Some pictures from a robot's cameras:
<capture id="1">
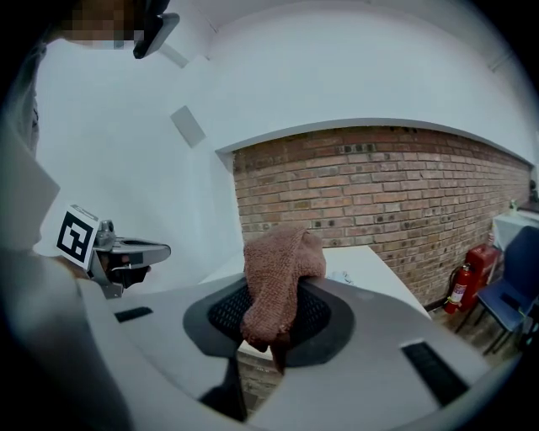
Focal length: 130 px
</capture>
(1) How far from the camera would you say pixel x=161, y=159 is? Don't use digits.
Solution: Fifty-four centimetres.
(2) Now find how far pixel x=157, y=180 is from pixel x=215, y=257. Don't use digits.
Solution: Fifty-three centimetres.
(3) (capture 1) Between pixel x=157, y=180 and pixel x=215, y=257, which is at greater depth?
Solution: Pixel x=215, y=257.
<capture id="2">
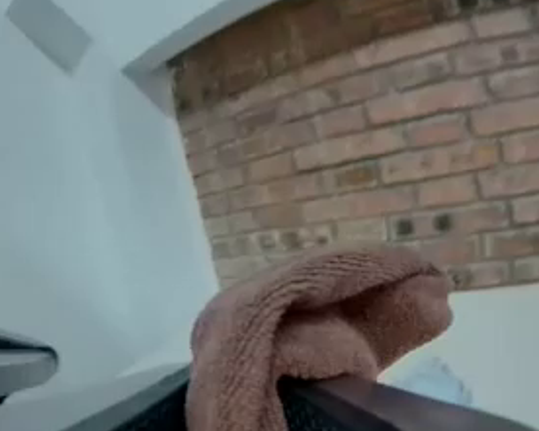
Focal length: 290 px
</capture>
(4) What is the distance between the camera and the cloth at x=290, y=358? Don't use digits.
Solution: Nine centimetres.
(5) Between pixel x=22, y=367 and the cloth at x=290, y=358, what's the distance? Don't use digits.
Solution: Twenty-two centimetres.
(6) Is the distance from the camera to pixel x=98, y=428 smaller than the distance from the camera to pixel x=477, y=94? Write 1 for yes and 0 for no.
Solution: 1
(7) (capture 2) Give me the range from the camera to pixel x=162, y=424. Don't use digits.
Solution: Seven centimetres.
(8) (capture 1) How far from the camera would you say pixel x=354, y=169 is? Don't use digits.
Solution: Sixty-three centimetres.
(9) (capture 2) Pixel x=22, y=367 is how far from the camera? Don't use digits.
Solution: Sixteen centimetres.
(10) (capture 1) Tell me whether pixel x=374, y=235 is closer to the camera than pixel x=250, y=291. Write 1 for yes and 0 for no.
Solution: 0
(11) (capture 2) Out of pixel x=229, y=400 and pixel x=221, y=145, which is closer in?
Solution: Pixel x=229, y=400.
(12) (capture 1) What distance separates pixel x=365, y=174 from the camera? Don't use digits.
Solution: Sixty-one centimetres.
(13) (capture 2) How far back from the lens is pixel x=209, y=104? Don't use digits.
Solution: Seventy-five centimetres.
